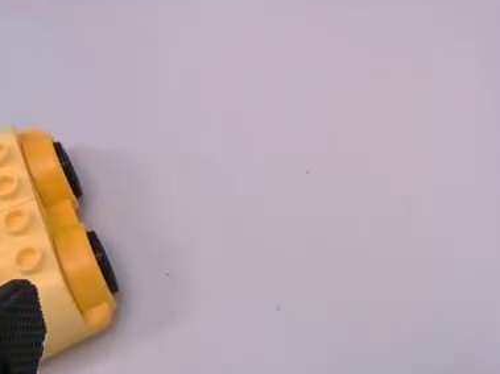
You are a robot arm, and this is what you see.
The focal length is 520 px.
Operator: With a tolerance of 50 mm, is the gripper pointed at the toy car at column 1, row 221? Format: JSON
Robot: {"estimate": false}
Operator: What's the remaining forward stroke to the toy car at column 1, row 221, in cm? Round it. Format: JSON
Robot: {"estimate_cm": 8}
